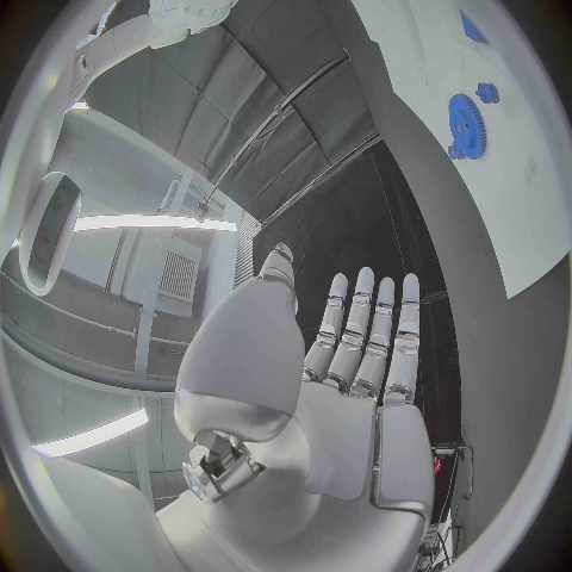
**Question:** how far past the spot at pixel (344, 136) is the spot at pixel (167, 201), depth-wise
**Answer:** About 0.94 metres.

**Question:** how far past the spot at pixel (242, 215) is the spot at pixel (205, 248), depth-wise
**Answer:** About 0.36 metres.

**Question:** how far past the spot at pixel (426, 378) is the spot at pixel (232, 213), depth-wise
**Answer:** About 1.51 metres.

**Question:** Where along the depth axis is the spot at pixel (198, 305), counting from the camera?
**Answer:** About 2.00 metres.

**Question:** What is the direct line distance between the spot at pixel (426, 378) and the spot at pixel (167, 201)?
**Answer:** About 2.90 metres.

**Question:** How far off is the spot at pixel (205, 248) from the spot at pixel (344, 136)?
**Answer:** About 2.13 metres.

